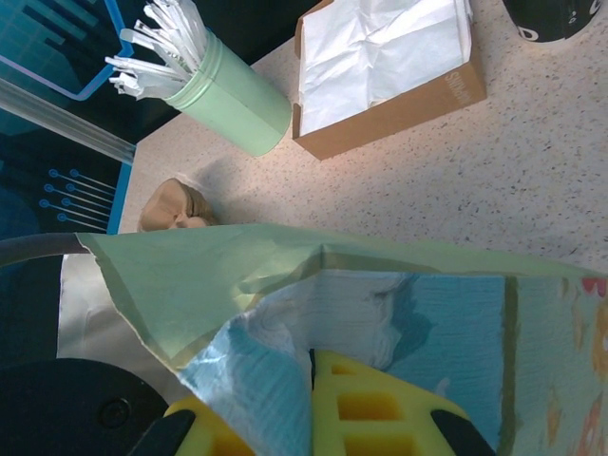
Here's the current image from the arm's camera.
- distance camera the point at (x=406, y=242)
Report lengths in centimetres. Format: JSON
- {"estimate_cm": 37.3}
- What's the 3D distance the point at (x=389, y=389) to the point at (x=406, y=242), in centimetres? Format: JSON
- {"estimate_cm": 31.6}
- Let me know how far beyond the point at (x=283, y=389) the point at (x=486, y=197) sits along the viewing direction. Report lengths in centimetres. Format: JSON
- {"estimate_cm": 27.6}
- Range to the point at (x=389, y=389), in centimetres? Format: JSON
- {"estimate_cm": 6.9}
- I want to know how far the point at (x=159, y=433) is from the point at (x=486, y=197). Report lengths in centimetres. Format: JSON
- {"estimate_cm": 34.4}
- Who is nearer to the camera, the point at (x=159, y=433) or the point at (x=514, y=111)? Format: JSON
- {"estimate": "point at (x=159, y=433)"}
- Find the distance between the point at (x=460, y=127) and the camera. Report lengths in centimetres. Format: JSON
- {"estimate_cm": 37.6}
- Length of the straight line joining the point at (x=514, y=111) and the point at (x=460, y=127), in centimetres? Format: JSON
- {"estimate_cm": 5.0}
